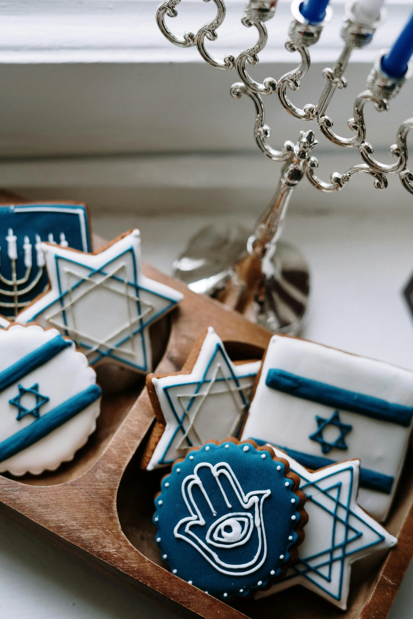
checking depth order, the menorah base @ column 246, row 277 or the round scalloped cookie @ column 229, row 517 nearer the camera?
round scalloped cookie
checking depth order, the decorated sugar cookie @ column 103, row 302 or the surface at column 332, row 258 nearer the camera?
decorated sugar cookie @ column 103, row 302
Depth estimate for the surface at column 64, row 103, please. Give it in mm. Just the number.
439
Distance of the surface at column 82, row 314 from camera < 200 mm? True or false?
False.
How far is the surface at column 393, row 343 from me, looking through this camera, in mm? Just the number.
496
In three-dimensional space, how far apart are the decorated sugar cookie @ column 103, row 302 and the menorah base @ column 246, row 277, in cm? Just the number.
10
